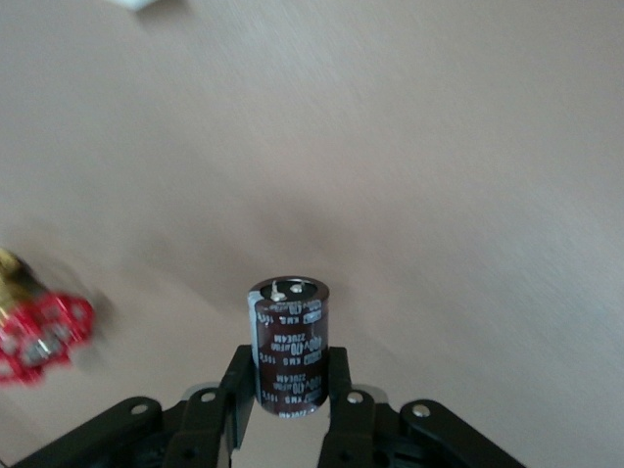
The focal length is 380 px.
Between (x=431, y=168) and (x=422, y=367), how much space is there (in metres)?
0.100

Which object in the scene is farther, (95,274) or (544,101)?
(95,274)

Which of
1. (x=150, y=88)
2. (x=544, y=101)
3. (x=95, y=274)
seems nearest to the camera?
(x=544, y=101)

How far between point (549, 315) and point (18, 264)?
10.93 inches

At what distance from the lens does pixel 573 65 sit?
153mm

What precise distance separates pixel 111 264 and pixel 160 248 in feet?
0.102

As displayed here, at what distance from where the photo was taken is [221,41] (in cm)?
17.0

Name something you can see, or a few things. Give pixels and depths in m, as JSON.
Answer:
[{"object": "red-knobbed valve", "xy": [37, 327], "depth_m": 0.174}]

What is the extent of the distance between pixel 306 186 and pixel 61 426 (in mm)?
218

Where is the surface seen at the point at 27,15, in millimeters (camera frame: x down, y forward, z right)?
(-103, 179, -133)

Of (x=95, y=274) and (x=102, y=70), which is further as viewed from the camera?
(x=95, y=274)

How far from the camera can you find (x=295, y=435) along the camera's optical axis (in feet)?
0.699

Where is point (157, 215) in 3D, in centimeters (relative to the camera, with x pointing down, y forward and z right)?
(-0.9, 19.3, -7.9)

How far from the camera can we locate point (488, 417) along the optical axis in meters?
0.194

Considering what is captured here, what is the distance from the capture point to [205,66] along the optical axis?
6.82 inches

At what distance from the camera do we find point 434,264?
0.589ft

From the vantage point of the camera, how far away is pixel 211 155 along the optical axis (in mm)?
182

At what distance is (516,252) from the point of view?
0.173 meters
